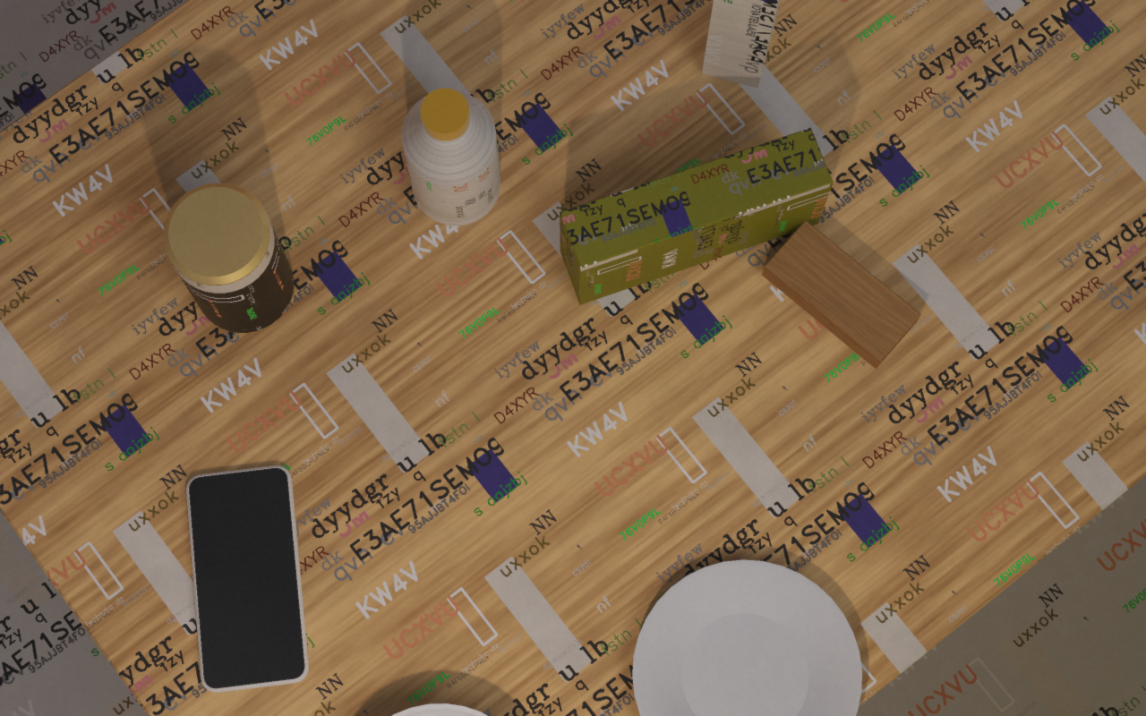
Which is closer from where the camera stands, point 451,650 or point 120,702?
point 451,650

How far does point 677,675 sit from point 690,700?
0.70 inches

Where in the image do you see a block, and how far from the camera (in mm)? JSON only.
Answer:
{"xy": [841, 294], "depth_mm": 1380}

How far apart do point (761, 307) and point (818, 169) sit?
0.371ft

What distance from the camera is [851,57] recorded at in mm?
1446

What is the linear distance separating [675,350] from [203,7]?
0.407 m

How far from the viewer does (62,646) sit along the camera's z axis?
2.191 meters

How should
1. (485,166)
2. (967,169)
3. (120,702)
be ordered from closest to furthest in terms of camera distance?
1. (485,166)
2. (967,169)
3. (120,702)

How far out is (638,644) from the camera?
4.348ft

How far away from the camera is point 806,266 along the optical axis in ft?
4.544

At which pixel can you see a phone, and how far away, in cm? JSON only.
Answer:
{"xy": [247, 579], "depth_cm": 134.7}

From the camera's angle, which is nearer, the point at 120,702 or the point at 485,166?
the point at 485,166

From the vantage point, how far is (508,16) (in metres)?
1.453

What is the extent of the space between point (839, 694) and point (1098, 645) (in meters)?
0.952

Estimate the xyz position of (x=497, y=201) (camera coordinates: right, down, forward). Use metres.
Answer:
(-0.051, -0.106, 1.419)

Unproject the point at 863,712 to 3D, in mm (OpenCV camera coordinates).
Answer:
(301, 368, 2174)

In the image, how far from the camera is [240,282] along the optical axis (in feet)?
4.227

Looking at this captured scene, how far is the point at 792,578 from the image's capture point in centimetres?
133.7

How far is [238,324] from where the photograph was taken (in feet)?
4.496
